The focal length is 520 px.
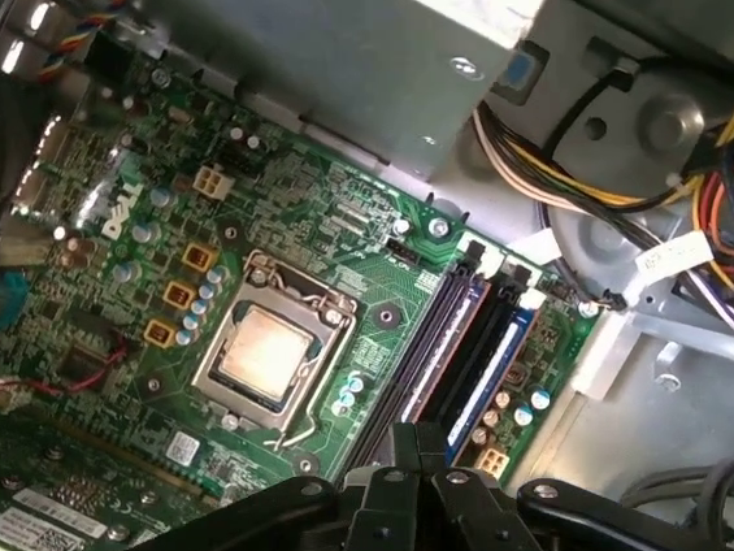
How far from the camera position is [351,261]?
8.62 inches

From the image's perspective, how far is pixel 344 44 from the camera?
0.11m

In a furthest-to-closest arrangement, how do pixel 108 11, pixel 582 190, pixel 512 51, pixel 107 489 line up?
pixel 582 190
pixel 107 489
pixel 108 11
pixel 512 51

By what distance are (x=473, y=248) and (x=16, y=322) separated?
0.20m

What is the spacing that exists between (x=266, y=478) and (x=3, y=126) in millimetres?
166

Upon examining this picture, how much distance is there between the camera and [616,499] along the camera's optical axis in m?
0.24

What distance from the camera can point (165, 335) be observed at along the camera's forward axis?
0.721ft

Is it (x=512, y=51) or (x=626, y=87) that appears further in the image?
(x=626, y=87)

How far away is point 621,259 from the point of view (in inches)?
8.93

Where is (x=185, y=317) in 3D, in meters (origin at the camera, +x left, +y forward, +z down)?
(0.076, 0.216, 0.018)

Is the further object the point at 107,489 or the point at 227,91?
the point at 227,91

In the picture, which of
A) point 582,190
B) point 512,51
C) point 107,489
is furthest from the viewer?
point 582,190

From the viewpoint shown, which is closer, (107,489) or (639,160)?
(107,489)

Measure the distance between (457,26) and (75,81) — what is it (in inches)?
6.53

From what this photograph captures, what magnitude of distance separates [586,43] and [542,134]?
0.141 ft

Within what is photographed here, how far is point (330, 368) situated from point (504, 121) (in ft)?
0.43

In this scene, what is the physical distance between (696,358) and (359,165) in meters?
0.18

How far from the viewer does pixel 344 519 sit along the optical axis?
10.8cm

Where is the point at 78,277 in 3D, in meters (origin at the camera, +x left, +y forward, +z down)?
(0.125, 0.223, 0.001)

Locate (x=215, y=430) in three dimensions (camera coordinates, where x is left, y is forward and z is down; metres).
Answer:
(0.067, 0.225, 0.068)

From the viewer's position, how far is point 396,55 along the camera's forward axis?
99 millimetres

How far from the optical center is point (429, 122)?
13.2 centimetres

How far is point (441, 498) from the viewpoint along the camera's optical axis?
109 millimetres
